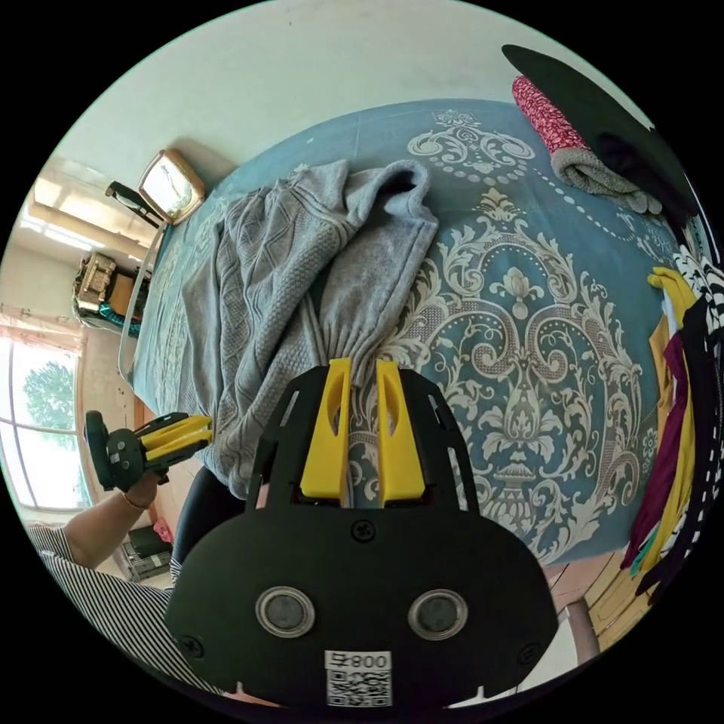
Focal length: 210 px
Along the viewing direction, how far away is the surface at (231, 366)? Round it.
29 centimeters
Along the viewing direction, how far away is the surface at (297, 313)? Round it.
25 centimeters
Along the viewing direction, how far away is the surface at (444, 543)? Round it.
4 centimeters
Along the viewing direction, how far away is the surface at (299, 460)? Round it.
7 centimeters
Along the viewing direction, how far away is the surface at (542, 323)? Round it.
16 centimeters
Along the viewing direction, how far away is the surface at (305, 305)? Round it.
25 centimeters
